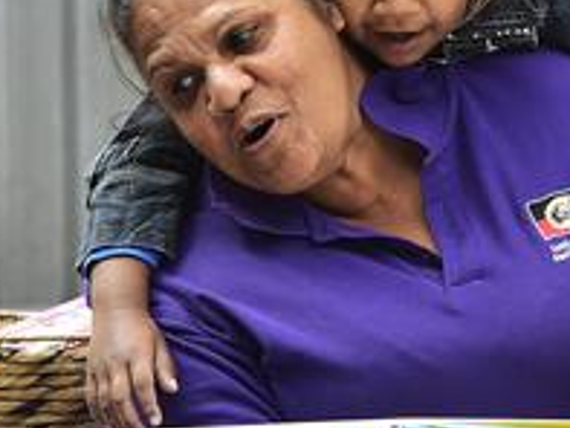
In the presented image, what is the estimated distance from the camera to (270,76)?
2.56m

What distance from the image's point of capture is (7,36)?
7915mm

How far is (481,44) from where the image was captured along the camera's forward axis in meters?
2.77

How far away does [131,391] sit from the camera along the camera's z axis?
8.38 ft

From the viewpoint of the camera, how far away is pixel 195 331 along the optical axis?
2.63 metres

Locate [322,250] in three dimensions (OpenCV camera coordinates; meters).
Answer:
(0.04, 0.04, 2.66)

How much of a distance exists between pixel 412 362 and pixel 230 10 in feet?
1.23

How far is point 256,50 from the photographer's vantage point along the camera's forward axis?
8.42 feet

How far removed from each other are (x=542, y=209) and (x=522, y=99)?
14cm

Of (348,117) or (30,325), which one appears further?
(30,325)

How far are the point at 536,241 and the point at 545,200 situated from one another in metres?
0.05

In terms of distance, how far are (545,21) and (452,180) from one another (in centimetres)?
22

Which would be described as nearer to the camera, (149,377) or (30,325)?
(149,377)

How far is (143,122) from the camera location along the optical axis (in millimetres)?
2792

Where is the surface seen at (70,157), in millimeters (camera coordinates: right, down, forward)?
(-629, -165, 8036)

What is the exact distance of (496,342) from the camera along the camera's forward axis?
257cm

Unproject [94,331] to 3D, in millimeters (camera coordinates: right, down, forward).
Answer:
(-184, 113, 2634)

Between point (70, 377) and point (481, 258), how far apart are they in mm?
600

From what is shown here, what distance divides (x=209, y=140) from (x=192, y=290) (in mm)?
156

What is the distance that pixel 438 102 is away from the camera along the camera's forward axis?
2709 mm
